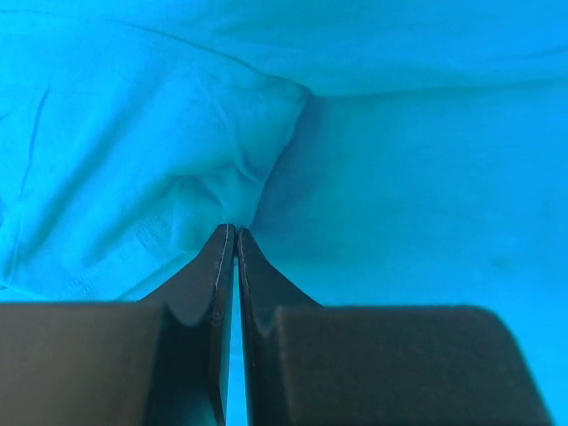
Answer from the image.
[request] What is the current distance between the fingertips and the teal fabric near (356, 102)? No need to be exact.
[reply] I'd put it at 6 cm.
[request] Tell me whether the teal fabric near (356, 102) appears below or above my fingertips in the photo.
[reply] The teal fabric near (356, 102) appears above the fingertips in the photo.
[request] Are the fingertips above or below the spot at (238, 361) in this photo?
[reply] In the photo, the fingertips are above the spot at (238, 361).
